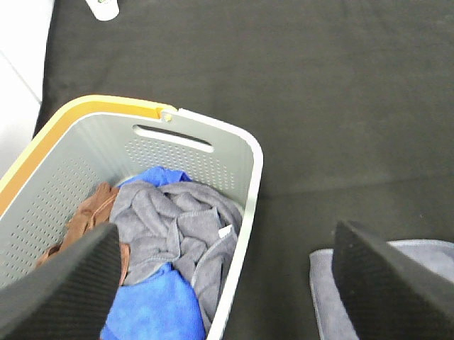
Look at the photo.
1. My fingers need to get to the blue cloth at (x=157, y=308). Left or right, up or down, forward or back, by how much each in cm? Answer in JSON. Count right and down and forward as positive.
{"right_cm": -7.9, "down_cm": 25.3, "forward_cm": 23.2}
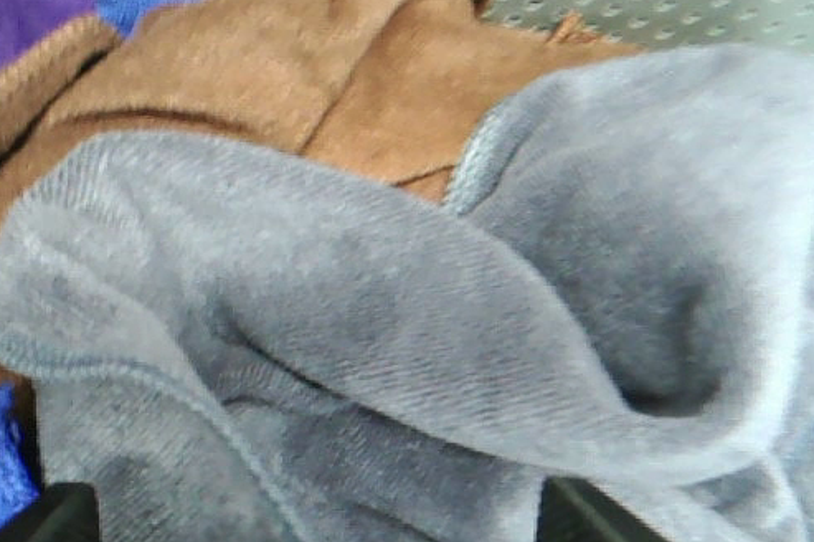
2. My fingers need to get to the grey perforated basket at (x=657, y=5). Left or right, up or down, forward or back, by how much each in cm? Answer in JSON. Count right and down and forward as positive.
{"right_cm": 10.0, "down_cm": -7.4, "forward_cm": 14.9}
